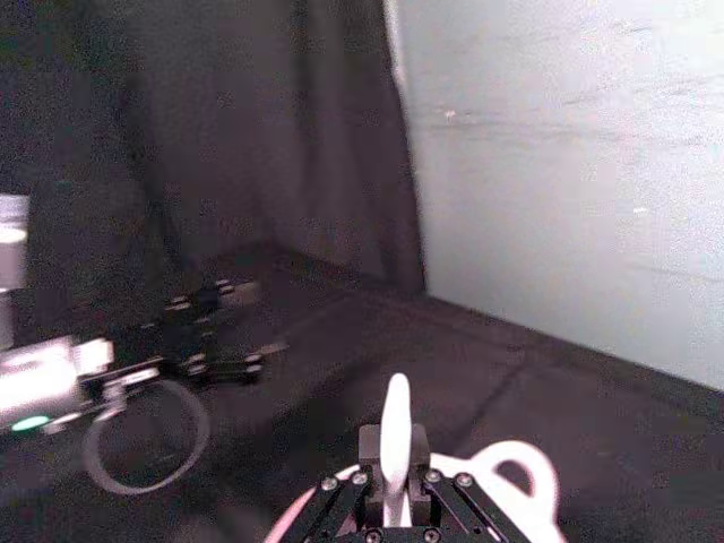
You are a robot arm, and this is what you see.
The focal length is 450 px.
Determine whether the spot at pixel [681, 412] is located at a distance greater than 60 centimeters from the camera. no
Please tell me whether the spot at pixel [74, 48] or the spot at pixel [307, 398] is farther from the camera. Answer in a sentence. I think the spot at pixel [74, 48].
What is the distance between the camera and the spot at pixel [395, 201]? Tell me briefly. Estimated at 90.9 centimeters.
The spot at pixel [41, 457] or the spot at pixel [556, 129]: which one is nearer the camera? Answer in a sentence. The spot at pixel [41, 457] is nearer.
What is the distance between the camera and the spot at pixel [683, 212]? Tell me briefly. Close to 60.7 centimeters.
Give me the direct distance from the spot at pixel [556, 129] to the spot at pixel [683, 212]. Tell me briefly. Just about 21.3 centimeters.
